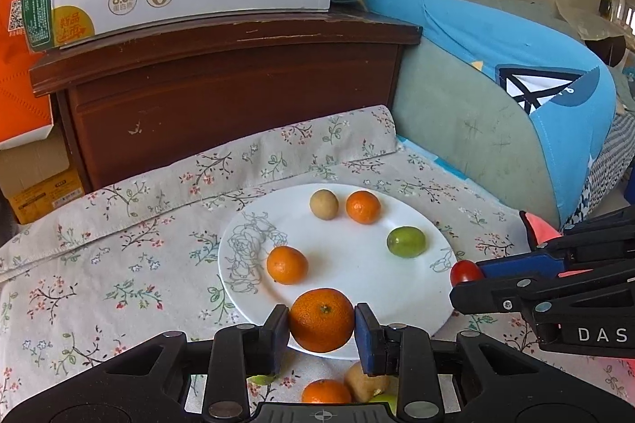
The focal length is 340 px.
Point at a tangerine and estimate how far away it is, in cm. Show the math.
Position in the image: (287, 266)
Edges: (266, 265), (308, 265)
Size in pixels = 308 - 266 = 42 px
Real size ≈ 3.1 cm
Distance = focal length · real size / size in pixels = 340 · 3.1 / 42 = 25.1 cm
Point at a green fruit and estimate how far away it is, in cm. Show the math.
Position in the image: (405, 242)
Edges: (406, 226), (406, 257)
Size in pixels = 257 - 226 = 31 px
Real size ≈ 2.7 cm
Distance = focal length · real size / size in pixels = 340 · 2.7 / 31 = 29.6 cm
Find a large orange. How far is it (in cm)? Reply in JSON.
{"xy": [322, 315], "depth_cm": 14.0}
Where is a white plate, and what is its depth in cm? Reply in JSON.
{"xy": [347, 254], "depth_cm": 28.9}
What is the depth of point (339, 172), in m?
0.409
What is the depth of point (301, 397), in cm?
17.9
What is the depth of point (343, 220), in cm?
32.2
